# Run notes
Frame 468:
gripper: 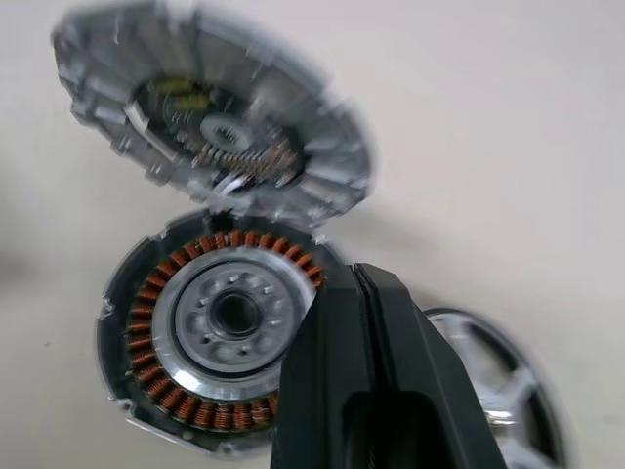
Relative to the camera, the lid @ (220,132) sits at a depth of 120 mm.
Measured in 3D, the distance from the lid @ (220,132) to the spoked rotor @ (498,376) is 136 mm.
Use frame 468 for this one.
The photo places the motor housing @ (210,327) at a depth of 142 mm.
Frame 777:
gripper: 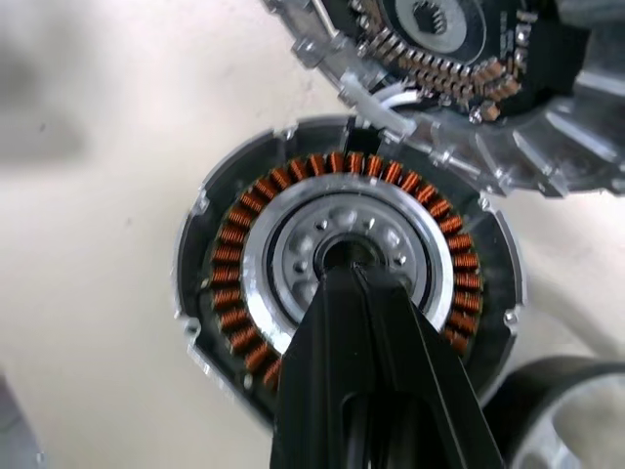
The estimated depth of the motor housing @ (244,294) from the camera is 108 mm.
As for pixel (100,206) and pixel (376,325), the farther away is pixel (100,206).
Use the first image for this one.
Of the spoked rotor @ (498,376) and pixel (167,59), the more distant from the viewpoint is the spoked rotor @ (498,376).
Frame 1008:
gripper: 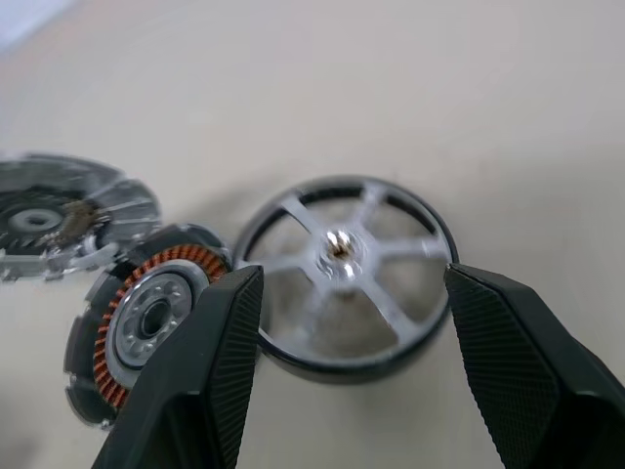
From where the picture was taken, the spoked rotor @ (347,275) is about 127 mm away.
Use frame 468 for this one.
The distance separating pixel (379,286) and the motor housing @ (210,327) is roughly 85 mm.
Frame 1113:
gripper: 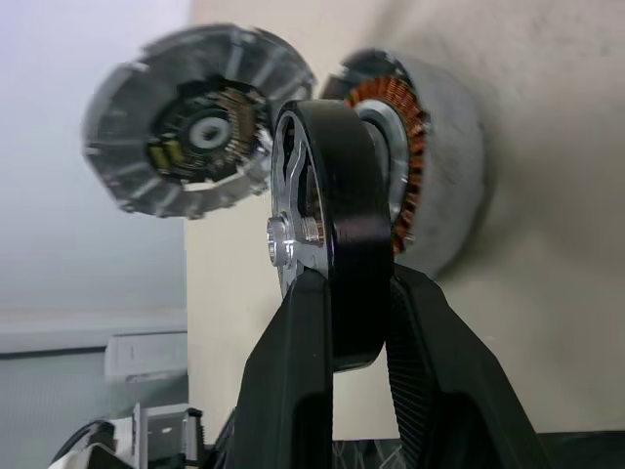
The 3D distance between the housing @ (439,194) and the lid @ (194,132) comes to 101 mm.
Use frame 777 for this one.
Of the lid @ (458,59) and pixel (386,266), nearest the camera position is the lid @ (458,59).
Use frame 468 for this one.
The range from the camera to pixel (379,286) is 77 mm.
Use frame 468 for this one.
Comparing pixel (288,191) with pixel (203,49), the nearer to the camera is pixel (203,49).
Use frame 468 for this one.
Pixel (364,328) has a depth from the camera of 70 mm.
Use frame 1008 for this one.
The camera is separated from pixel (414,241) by 134 mm.
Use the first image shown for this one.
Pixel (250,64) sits 85 mm from the camera.
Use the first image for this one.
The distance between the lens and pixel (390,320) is 68 mm.
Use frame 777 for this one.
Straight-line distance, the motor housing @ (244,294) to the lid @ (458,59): 78 mm.
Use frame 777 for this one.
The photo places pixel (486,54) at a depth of 75 mm.
